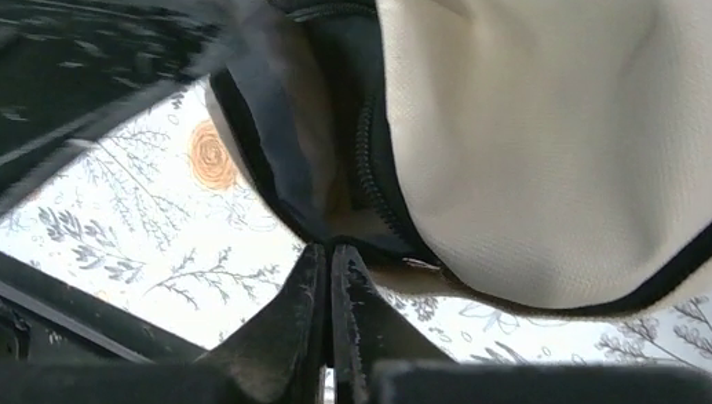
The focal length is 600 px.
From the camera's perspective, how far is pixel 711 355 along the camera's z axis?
225 mm

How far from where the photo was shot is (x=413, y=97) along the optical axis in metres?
0.15

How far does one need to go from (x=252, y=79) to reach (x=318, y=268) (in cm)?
6.3

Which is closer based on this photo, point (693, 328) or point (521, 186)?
point (521, 186)

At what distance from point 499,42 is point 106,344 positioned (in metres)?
0.32

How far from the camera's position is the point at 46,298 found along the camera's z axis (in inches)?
16.25

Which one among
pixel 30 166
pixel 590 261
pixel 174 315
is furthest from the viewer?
pixel 174 315

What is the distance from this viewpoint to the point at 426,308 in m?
0.28

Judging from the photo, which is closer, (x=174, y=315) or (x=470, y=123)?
(x=470, y=123)

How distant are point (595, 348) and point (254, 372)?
8.13 inches

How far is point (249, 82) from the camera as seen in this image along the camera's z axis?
0.527 feet

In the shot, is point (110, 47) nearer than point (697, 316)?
Yes

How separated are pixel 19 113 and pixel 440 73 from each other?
99mm

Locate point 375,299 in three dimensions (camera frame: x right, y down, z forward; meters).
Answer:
(0.003, 0.017, 0.106)

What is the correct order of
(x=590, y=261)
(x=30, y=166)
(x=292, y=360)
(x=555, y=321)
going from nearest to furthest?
(x=292, y=360)
(x=30, y=166)
(x=590, y=261)
(x=555, y=321)

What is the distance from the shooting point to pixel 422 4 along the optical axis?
155 millimetres

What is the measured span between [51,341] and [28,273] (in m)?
0.05

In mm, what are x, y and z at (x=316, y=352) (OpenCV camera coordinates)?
(-6, 21, 83)

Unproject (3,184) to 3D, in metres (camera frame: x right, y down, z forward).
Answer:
(-0.061, -0.003, 0.099)

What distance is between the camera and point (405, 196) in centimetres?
15.1

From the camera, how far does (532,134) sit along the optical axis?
0.502ft

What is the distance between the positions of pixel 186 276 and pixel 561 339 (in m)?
0.21

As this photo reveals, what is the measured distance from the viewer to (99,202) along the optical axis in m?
0.38
